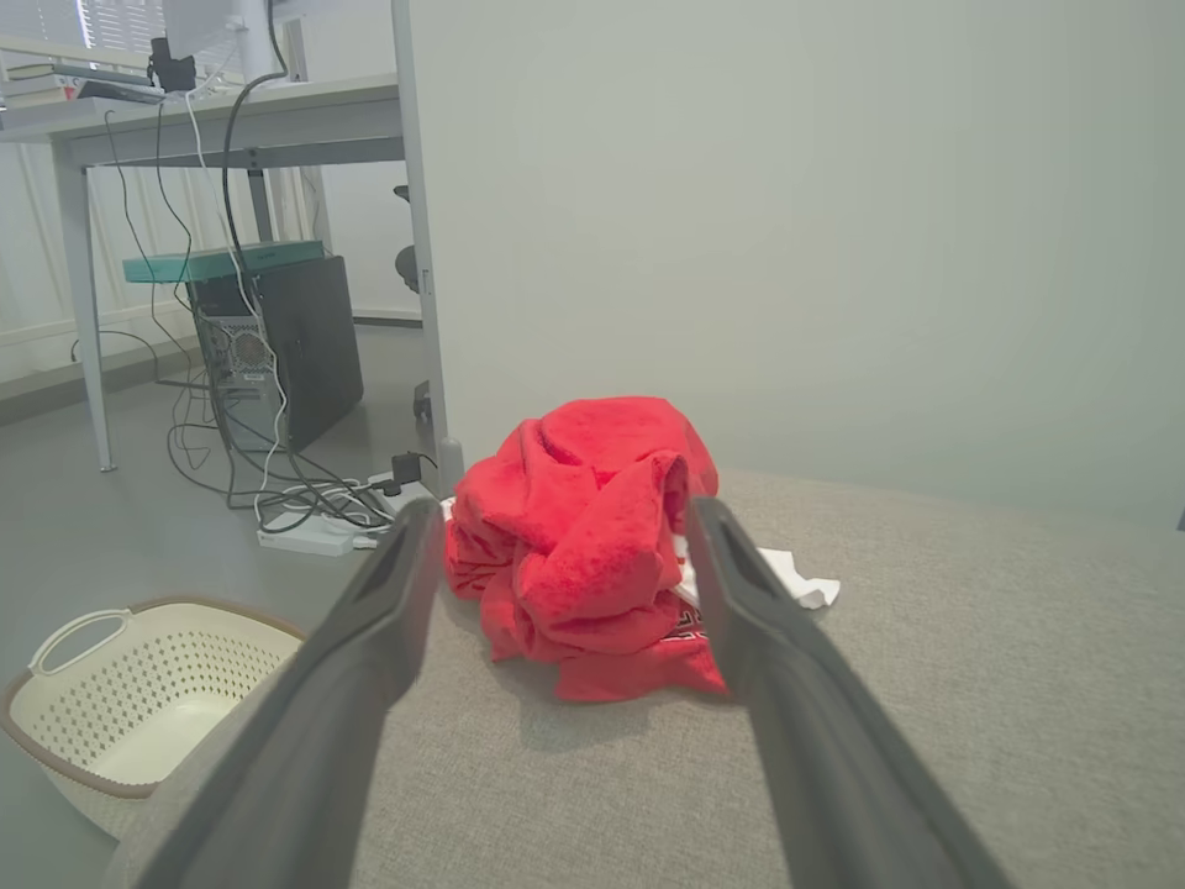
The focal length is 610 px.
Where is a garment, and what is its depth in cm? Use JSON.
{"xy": [580, 543], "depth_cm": 24.9}
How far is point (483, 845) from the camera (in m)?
0.225
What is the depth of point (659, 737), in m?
0.262
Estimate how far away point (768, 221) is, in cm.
70.8
